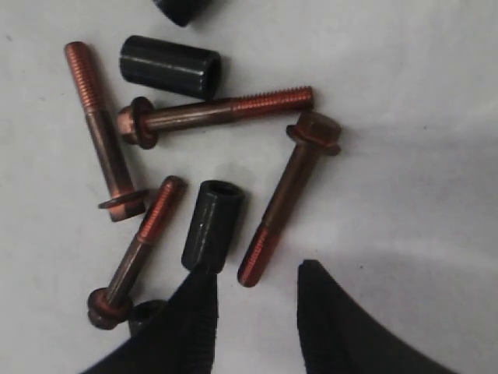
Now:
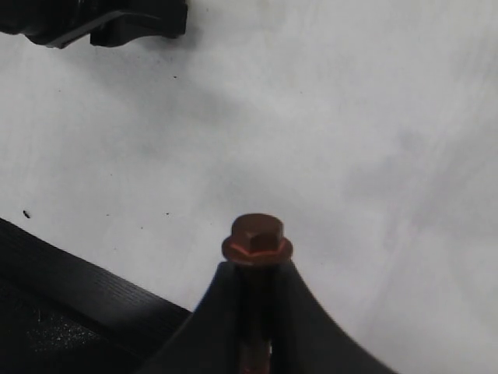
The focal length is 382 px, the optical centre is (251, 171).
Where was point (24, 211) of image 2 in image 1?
out of view
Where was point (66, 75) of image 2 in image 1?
out of view
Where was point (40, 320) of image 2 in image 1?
out of view
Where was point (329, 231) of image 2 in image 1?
out of view
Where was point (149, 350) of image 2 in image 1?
out of view
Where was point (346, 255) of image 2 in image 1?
out of view
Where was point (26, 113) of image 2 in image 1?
out of view
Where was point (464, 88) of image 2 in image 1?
out of view
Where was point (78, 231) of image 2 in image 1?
out of view
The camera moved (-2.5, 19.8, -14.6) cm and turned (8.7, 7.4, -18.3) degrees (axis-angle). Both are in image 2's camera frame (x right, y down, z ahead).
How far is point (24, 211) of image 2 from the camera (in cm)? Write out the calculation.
Same point in image 1: out of view, so can't triangulate
Depth by eye ~ 32.0 cm
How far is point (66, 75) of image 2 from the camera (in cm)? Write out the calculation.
Same point in image 1: out of view, so can't triangulate
Depth by eye ~ 31.7 cm
